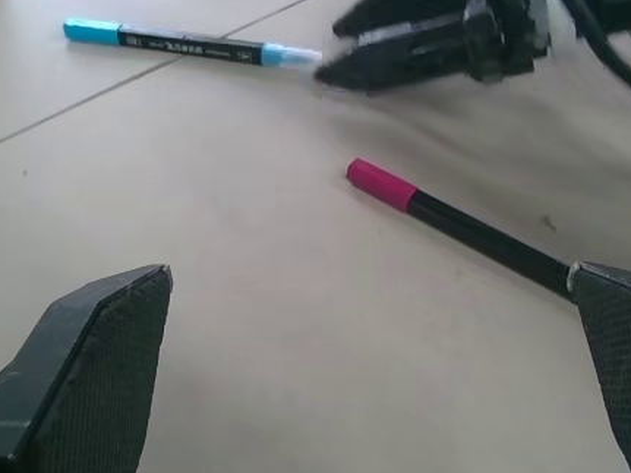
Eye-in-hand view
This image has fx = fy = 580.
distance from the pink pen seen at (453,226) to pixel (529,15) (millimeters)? Around 95 millimeters.
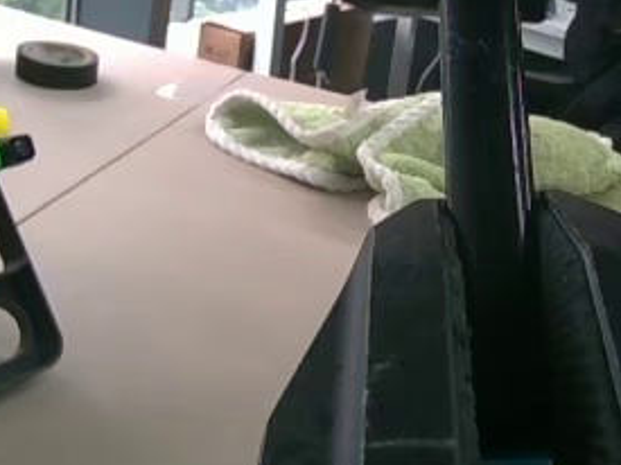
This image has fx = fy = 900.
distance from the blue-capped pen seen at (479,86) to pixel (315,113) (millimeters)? Around 483 millimeters.
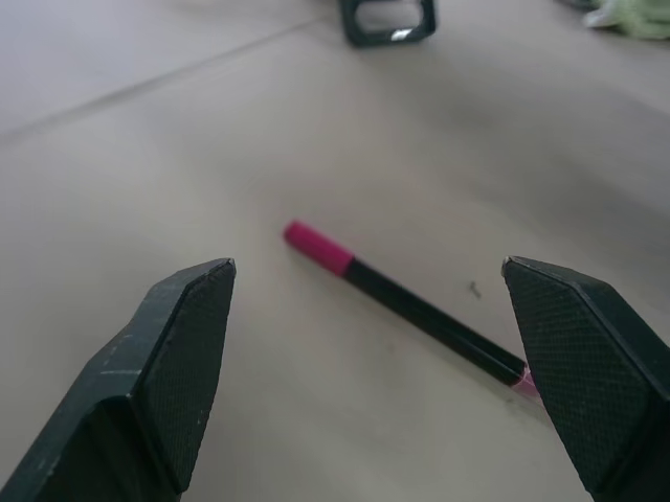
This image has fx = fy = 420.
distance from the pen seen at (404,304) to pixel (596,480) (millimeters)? Around 102 millimeters.
